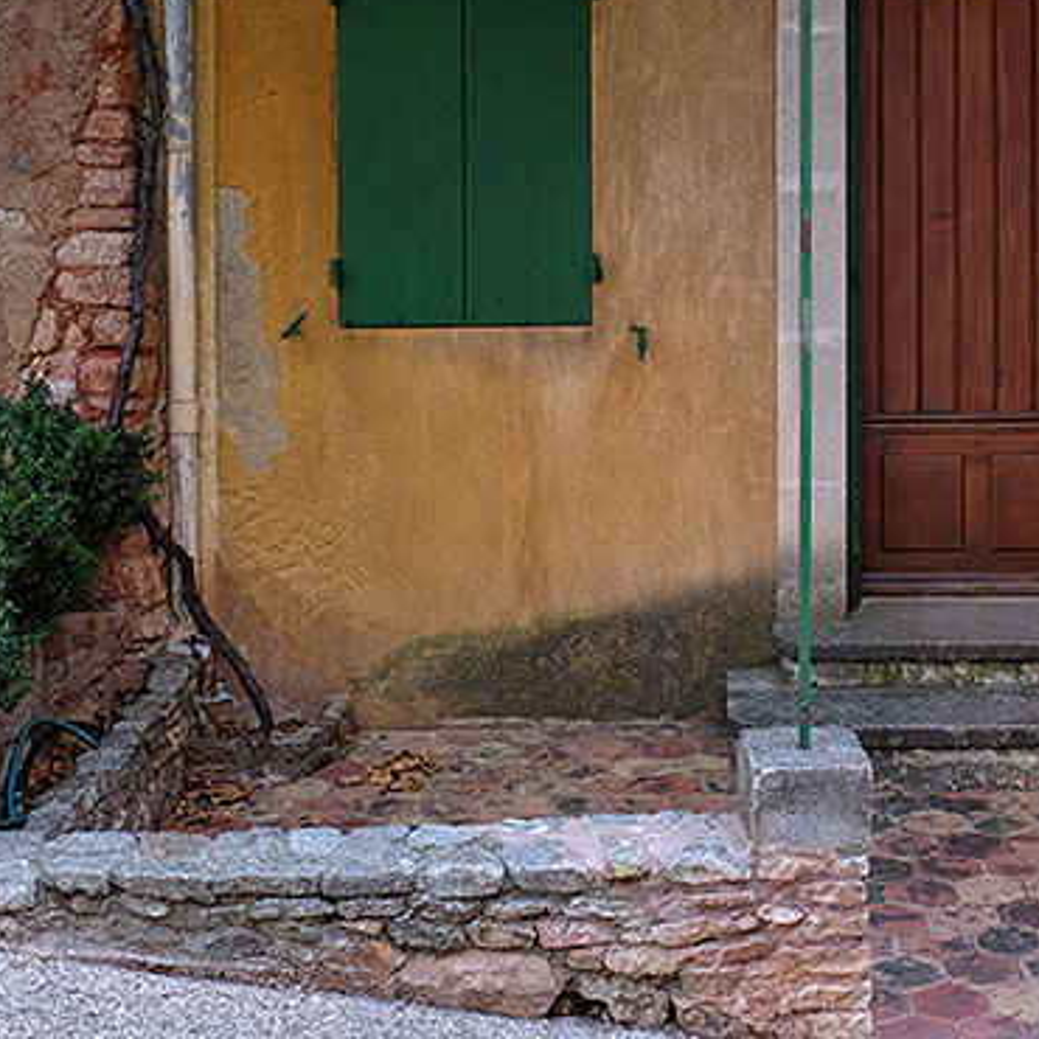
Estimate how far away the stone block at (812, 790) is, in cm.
454.7
